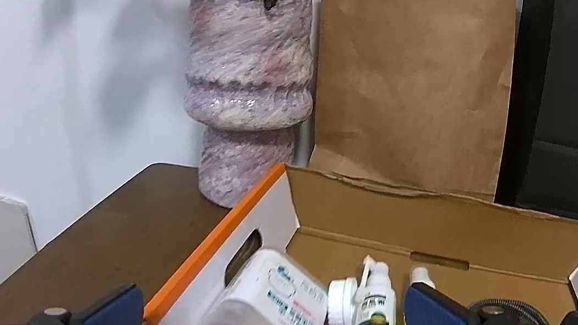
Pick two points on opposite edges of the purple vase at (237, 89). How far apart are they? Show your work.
Real size ≈ 12.5 cm
Opposite edges: (187, 88), (310, 92)
Size in pixels = √((310 - 187)² + (92 - 88)²) = 123 px
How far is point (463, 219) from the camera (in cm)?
34.5
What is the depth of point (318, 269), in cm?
35.4
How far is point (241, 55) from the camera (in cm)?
35.8
